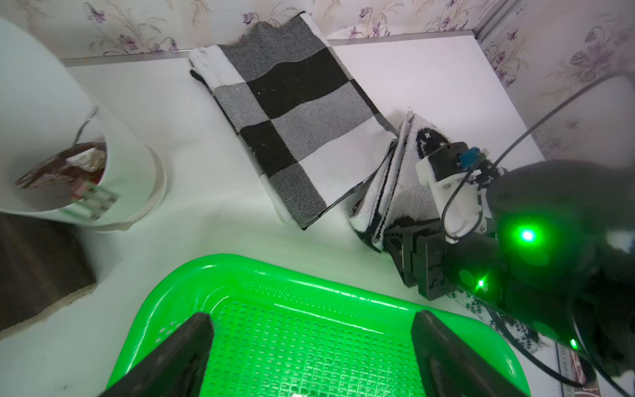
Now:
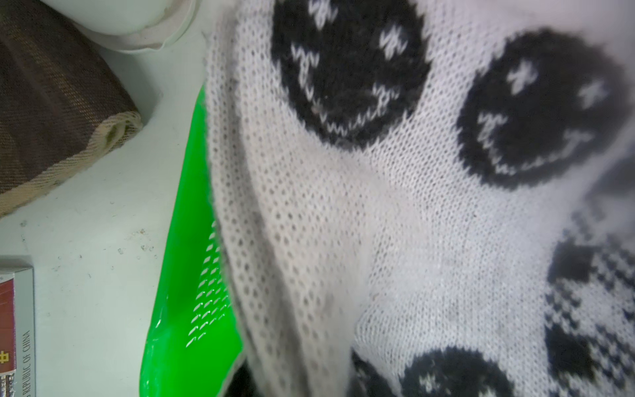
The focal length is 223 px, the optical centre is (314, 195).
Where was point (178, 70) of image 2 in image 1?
[139, 242]
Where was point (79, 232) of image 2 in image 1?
out of view
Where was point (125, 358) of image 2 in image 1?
out of view
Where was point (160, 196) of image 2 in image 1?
[94, 350]
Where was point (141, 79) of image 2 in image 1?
[107, 248]
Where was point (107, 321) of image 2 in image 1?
out of view
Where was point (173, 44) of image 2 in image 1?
[140, 223]
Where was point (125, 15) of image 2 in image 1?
[106, 221]
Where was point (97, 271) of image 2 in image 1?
out of view
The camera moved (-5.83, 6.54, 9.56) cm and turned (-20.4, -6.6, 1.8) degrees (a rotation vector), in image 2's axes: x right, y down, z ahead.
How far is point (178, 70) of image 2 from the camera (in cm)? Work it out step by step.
In image 1: (139, 242)
Lens distortion: small, but non-square pixels can throw off triangulation
Depth by eye ≈ 20.7 cm
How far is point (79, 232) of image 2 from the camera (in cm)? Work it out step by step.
In image 1: out of view, so can't triangulate
Depth by eye ≈ 21.0 cm
